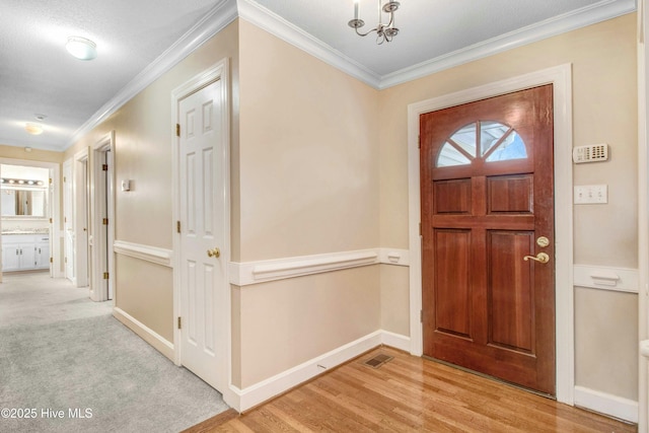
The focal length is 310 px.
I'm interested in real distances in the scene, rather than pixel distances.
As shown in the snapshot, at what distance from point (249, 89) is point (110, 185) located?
3.53m

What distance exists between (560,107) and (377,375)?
2.28 meters

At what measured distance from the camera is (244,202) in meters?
1.94

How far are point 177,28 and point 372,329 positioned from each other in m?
2.90

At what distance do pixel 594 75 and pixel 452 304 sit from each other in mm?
1828

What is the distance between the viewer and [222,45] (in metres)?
2.05

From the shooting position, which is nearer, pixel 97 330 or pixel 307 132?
pixel 307 132

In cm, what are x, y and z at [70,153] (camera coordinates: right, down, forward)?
(-449, -111, 550)

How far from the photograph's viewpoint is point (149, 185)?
2.91m

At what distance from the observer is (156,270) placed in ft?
9.34

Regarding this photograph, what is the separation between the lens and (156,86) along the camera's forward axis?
2797mm

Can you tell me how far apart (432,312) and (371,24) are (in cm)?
227

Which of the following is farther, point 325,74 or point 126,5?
point 325,74

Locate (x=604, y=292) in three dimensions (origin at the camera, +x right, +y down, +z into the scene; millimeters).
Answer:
(1739, 472, 1927)

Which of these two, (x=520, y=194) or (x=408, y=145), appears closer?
(x=520, y=194)

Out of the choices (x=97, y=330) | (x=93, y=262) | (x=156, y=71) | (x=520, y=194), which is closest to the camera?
(x=520, y=194)

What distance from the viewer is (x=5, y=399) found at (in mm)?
2035

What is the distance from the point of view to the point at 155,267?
286cm

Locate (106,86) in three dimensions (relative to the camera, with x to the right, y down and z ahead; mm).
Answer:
(-2223, -1326, 3174)

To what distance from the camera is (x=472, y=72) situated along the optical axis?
2.45 meters

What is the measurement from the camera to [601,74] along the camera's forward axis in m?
1.94

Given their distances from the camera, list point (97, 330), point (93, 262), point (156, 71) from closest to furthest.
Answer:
point (156, 71), point (97, 330), point (93, 262)

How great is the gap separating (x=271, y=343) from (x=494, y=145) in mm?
2143
